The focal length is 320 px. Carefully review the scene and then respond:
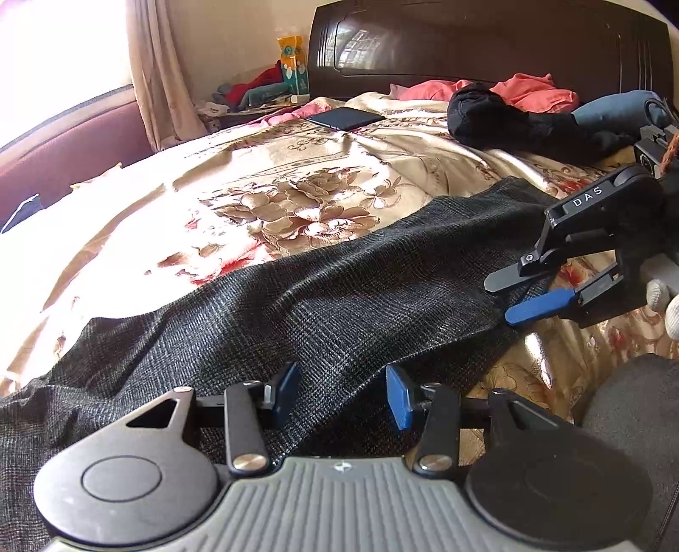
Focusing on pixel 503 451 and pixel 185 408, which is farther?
pixel 185 408

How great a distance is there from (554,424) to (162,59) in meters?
2.31

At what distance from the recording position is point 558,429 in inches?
2.49

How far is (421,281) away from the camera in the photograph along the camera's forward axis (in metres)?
0.26

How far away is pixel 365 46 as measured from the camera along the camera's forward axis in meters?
1.09

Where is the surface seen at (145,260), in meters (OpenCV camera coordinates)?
(-0.233, -0.044, 0.327)

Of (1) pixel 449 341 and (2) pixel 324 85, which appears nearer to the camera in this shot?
(1) pixel 449 341

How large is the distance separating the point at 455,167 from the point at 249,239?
1.158 ft

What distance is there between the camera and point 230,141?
82.0 cm

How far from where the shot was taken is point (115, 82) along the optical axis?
136.9 centimetres

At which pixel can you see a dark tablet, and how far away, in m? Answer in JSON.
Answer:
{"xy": [343, 117], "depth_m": 0.907}

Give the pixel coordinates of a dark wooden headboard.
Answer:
[487, 38]

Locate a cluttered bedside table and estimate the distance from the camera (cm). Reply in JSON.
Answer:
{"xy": [254, 98], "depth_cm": 148.8}

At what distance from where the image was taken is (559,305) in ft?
0.62

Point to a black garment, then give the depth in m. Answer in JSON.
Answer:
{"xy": [509, 119], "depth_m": 0.501}

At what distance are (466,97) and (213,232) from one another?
1.890ft

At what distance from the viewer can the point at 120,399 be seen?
17.8 cm

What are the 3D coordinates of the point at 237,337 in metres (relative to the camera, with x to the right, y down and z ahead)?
(-0.068, 0.027, 0.200)

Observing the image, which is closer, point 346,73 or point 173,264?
point 173,264

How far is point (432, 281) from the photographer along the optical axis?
25.5 cm

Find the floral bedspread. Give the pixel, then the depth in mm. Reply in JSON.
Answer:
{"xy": [263, 204], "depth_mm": 406}

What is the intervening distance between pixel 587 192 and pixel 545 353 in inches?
5.04
